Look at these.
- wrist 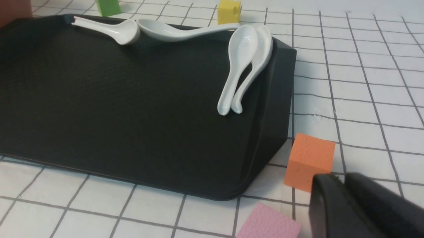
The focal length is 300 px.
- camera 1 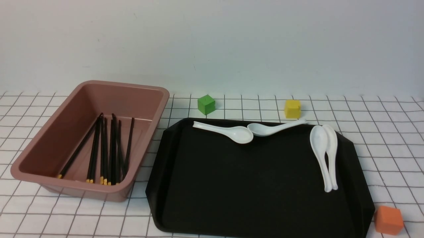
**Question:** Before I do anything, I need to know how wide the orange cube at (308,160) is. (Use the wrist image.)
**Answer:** 3.6 centimetres.

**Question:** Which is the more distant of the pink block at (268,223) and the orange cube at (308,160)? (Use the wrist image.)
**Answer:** The orange cube.

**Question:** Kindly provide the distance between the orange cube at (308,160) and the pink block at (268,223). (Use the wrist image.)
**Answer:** 7.3 centimetres.

